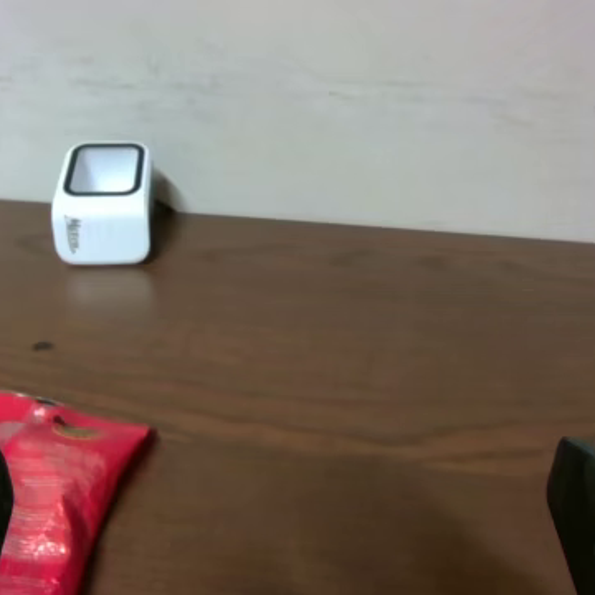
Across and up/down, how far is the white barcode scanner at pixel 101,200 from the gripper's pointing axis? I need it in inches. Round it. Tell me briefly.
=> Shift 6 inches to the left and 2 inches down.
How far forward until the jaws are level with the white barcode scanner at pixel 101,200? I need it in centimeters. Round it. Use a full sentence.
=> Measured along the approach axis, the fingertips are short of the white barcode scanner at pixel 101,200 by 40 centimeters.
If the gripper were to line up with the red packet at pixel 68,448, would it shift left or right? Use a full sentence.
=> The red packet at pixel 68,448 lies to the gripper's left.
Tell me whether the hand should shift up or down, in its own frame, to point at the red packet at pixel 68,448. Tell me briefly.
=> You'd move down.
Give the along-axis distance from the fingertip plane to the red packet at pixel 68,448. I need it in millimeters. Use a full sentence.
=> To be level with the red packet at pixel 68,448, the gripper must still advance 141 millimeters.
